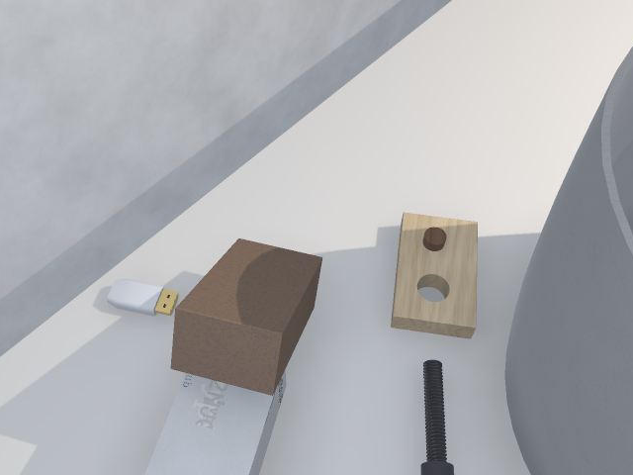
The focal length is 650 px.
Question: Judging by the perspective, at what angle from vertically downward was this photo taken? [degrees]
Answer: 35

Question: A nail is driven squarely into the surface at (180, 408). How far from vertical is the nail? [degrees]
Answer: 0

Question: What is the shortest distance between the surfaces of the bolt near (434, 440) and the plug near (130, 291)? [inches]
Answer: 5

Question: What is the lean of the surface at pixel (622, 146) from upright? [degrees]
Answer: 3

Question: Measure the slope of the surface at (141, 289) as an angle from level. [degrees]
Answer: 1

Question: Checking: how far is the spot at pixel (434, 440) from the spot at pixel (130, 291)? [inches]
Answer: 7

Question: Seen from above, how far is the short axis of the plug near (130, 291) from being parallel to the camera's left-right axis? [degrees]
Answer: 78

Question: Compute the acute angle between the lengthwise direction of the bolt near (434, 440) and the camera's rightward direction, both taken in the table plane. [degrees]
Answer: 86

